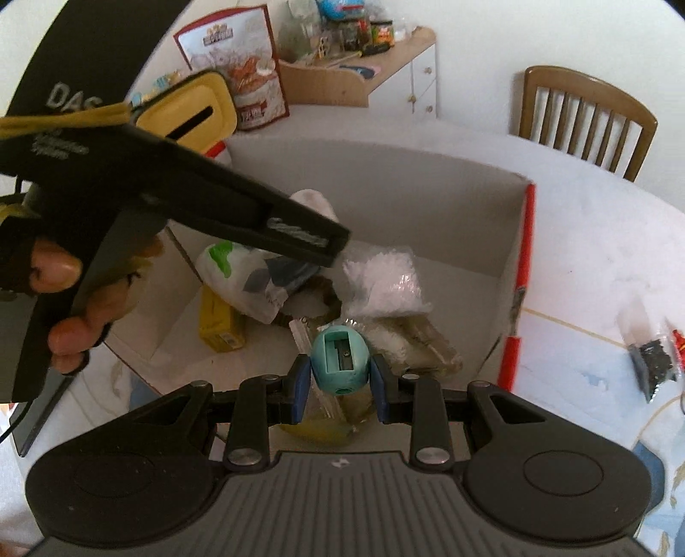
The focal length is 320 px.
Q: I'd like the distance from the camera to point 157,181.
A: It's 3.0 in away.
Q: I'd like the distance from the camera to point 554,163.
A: It's 13.8 in away.
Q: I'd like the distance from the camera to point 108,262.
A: It's 4.1 in away.
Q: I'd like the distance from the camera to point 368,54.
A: It's 25.5 in away.
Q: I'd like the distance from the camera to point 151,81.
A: It's 17.7 in away.
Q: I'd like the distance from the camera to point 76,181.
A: It's 2.5 in away.
